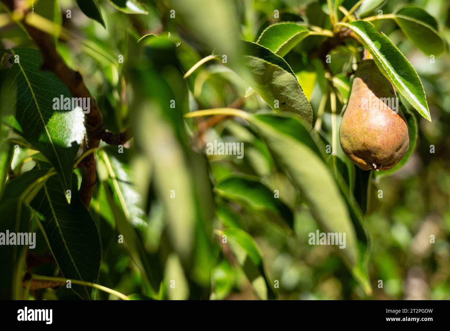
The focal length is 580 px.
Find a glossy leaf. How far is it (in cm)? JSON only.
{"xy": [43, 115], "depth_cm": 38.3}
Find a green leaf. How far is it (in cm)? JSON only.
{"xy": [312, 180], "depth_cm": 30.7}
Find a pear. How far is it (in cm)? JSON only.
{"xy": [373, 121], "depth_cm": 39.8}
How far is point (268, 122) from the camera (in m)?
0.33
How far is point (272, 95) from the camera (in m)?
0.37
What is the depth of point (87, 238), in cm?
40.2
